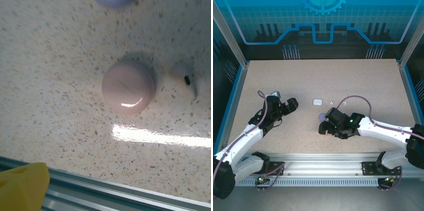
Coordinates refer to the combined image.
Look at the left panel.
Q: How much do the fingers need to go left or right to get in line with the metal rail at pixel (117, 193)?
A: left 1.3 cm
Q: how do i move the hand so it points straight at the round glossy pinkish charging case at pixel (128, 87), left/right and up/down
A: left 0.1 cm and up 2.0 cm
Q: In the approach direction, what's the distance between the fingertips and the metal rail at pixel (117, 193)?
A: roughly 7.2 cm
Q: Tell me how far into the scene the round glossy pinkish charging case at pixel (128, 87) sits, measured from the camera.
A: roughly 15.5 cm
